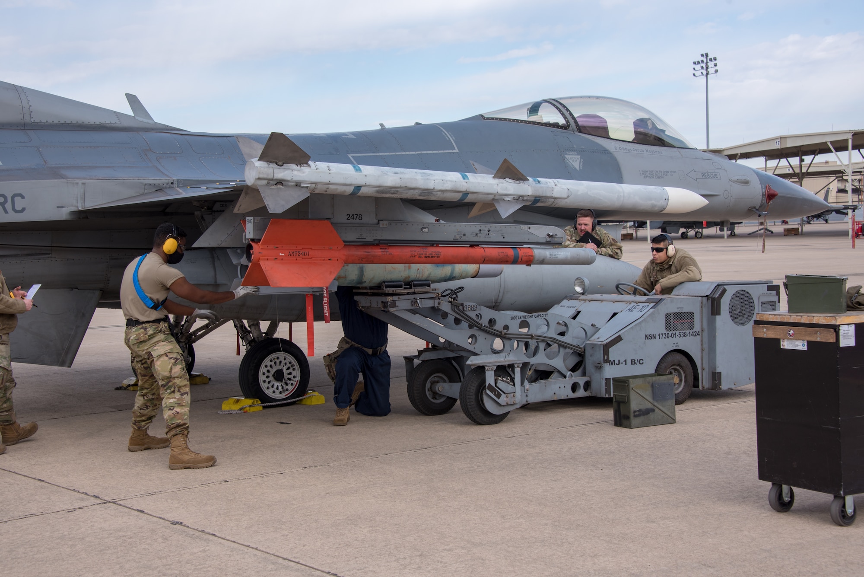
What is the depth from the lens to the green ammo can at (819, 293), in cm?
422.7
